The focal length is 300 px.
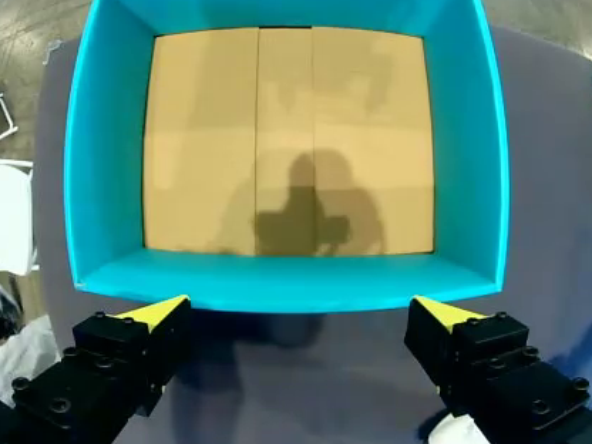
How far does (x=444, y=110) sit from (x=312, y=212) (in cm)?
19.1

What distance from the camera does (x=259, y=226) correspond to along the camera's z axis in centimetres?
34.2

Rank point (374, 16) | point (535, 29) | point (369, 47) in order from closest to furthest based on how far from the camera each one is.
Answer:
point (374, 16)
point (369, 47)
point (535, 29)

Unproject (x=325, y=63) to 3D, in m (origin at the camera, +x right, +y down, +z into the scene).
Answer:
(0.034, -0.186, 0.319)

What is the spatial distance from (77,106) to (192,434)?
0.494 m

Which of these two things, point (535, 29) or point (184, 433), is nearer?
point (184, 433)

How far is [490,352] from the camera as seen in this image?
0.066 metres

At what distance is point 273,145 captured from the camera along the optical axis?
1.087 ft

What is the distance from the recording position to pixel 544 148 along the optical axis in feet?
1.080

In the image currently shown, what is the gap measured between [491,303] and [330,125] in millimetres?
336

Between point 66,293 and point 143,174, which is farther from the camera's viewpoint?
point 66,293

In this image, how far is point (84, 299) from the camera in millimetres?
364

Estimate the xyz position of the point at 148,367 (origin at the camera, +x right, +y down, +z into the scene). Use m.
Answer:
(-0.045, 0.046, 0.078)

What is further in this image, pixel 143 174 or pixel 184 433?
pixel 184 433

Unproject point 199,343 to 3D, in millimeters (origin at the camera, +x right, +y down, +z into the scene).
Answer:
(-127, 165, 365)

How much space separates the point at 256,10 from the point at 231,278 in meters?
0.288

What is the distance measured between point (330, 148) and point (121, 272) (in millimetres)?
257

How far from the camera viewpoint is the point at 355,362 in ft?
1.200

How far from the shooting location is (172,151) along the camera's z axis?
0.333 m

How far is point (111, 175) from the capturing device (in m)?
0.271

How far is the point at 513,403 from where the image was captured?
0.142 feet

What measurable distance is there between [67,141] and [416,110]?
37.4cm

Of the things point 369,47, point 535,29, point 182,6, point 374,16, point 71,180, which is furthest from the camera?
point 535,29
